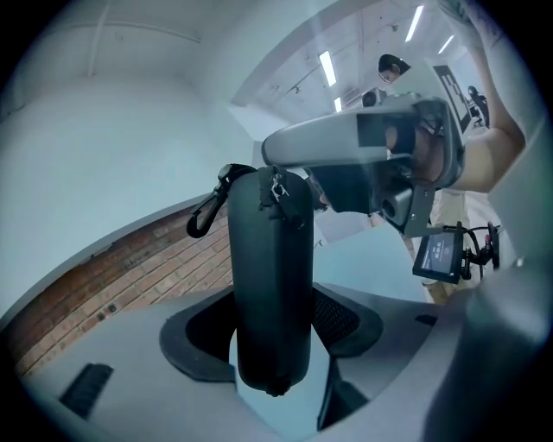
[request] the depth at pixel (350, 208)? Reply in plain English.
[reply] The z-distance from the camera to pixel (350, 208) is 11.5 centimeters.
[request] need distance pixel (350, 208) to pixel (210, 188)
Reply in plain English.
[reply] As the crow flies, pixel (350, 208) to pixel (210, 188) is 83.5 centimeters.
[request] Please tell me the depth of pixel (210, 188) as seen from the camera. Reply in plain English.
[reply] Pixel (210, 188) lies at roughly 76.6 centimeters from the camera.
